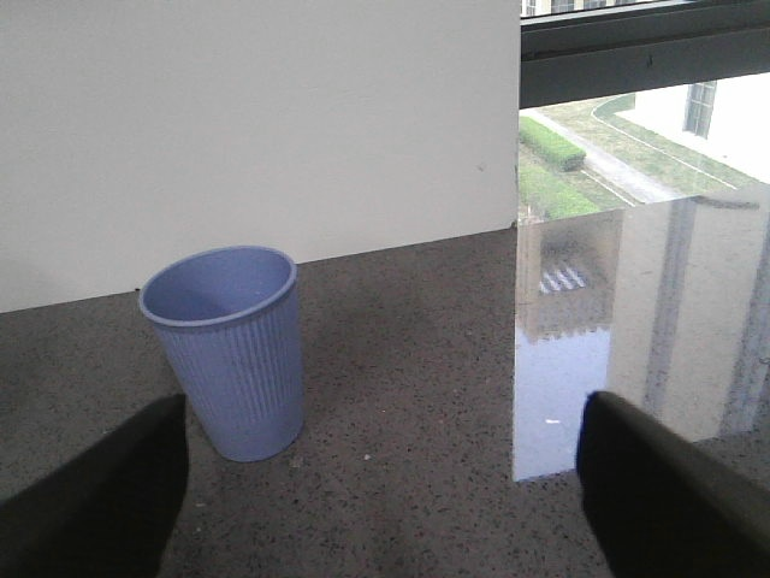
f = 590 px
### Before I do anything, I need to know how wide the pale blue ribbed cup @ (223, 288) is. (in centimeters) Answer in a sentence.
Edge to edge, the pale blue ribbed cup @ (223, 288) spans 6.8 cm.

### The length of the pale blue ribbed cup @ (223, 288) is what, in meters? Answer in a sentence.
End to end, the pale blue ribbed cup @ (223, 288) spans about 0.119 m.

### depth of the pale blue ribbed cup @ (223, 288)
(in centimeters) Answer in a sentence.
In this image, the depth of the pale blue ribbed cup @ (223, 288) is roughly 35.1 cm.

